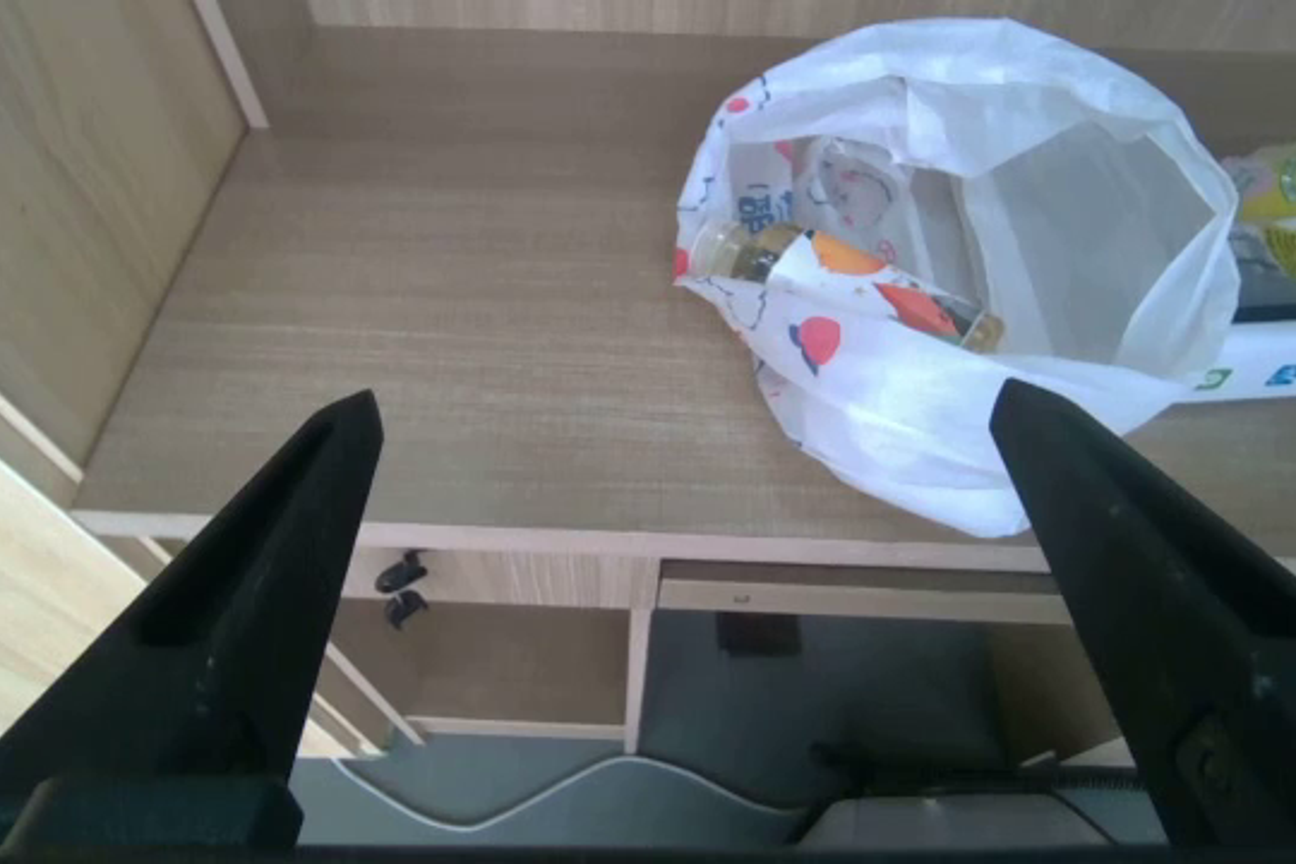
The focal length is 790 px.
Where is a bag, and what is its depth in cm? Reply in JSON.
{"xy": [973, 265], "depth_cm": 50.4}
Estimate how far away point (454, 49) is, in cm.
65.5
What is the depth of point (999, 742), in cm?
104.3
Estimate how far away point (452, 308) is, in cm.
49.5
